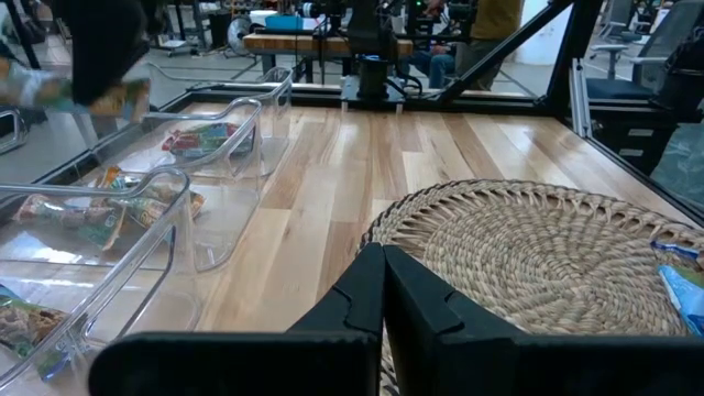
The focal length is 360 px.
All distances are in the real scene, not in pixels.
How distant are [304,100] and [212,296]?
1.751 feet

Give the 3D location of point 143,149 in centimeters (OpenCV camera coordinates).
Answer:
(-30.9, -7.6, 51.6)

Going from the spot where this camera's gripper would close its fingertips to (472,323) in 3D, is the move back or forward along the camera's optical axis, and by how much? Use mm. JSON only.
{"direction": "back", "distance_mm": 50}

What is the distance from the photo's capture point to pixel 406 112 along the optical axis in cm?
70.9

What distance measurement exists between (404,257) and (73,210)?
1.193 ft

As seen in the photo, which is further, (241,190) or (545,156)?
(545,156)

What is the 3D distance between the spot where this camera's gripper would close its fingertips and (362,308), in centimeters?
4.5

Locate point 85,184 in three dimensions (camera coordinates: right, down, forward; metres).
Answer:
(-0.326, -0.020, 0.425)

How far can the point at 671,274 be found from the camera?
12.03 inches

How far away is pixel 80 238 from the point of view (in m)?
0.33

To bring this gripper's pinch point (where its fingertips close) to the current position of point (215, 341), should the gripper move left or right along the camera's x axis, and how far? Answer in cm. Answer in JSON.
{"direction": "left", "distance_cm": 2.4}

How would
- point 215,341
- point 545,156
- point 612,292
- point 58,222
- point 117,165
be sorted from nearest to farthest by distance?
1. point 215,341
2. point 612,292
3. point 58,222
4. point 117,165
5. point 545,156

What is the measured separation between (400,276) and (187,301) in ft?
0.81

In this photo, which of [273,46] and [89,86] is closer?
[89,86]

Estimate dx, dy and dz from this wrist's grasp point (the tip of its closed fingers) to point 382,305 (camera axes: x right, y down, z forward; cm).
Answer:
(-0.4, 0.2, -3.6)

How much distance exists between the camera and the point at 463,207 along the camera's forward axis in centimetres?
39.7

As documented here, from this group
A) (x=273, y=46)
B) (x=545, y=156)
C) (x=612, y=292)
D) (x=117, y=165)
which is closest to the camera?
(x=612, y=292)

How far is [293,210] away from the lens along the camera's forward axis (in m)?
0.39

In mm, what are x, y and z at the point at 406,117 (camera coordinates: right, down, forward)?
(99, -160, 681)

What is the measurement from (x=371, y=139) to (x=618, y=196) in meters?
0.35

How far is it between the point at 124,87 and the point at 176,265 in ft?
0.42

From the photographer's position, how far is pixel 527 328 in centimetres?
25.6

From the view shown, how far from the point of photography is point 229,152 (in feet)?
1.02

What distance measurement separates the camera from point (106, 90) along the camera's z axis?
0.23m

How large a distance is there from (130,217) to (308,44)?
5.496 ft

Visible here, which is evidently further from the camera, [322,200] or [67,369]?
[322,200]

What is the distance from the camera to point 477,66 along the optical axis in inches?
28.09
